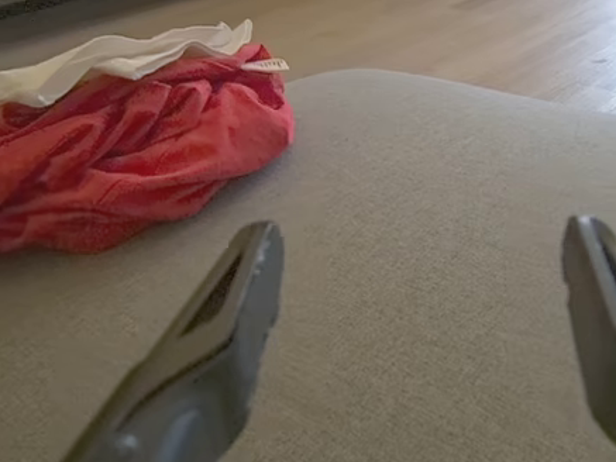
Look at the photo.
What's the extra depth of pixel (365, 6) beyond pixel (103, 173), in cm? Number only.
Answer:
168.6
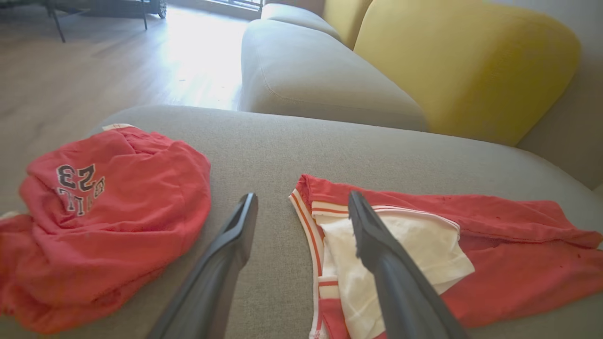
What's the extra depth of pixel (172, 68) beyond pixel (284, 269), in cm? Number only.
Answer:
118.3
